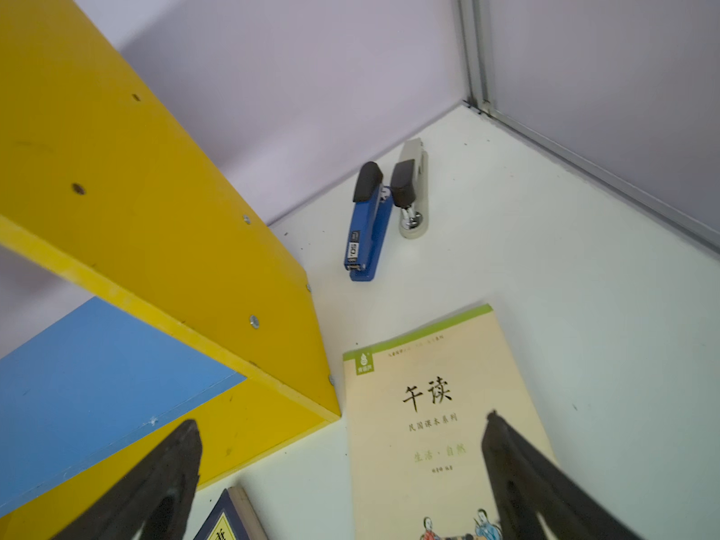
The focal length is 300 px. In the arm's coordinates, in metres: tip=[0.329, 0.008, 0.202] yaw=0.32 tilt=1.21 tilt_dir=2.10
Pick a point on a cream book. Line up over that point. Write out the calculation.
Cream book: at (429, 381)
Spot straight below the gripper: (462, 493)
Gap right in the picture ≈ -0.010 m
Gap up in the picture ≈ 0.081 m
Picture right, in the arm's axes = (cos(yaw), sin(yaw)) = (cos(0.32), sin(0.32)) = (0.949, 0.315)
Picture up, in the arm's axes = (-sin(yaw), cos(yaw)) = (-0.315, 0.949)
Move = gap right * picture right + gap up * picture up = -0.010 * (0.949, 0.315) + 0.081 * (-0.315, 0.949) = (-0.035, 0.074) m
New position = tip + move = (0.329, 0.008) + (-0.035, 0.074) = (0.294, 0.082) m
Length of the move = sqrt((-0.035)^2 + 0.074^2) = 0.082 m
Already lined up (within 0.02 m)? 0.082 >= 0.02, so no
